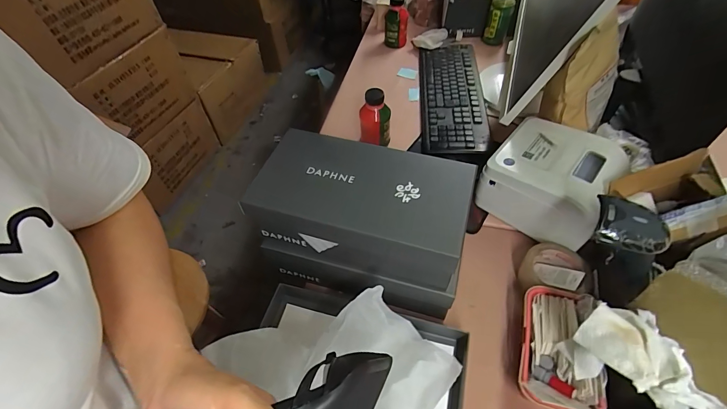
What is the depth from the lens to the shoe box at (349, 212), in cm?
52.7
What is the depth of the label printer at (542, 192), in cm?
64.4
